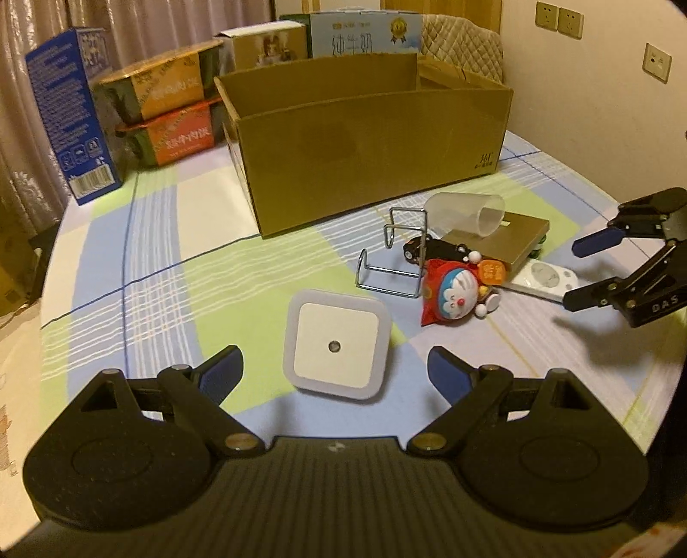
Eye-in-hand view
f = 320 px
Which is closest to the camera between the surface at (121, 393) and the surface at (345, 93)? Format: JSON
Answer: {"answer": "surface at (121, 393)"}
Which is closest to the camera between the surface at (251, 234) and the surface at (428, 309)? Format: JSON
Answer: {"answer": "surface at (428, 309)"}
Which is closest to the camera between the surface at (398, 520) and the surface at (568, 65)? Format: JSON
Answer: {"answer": "surface at (398, 520)"}
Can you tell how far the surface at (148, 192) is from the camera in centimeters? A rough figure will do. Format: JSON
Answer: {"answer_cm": 40}
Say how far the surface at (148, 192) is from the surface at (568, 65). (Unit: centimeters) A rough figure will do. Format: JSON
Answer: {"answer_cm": 111}
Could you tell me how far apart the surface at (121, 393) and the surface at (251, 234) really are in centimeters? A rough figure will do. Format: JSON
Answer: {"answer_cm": 27}
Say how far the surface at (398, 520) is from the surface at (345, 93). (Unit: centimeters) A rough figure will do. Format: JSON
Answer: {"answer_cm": 51}
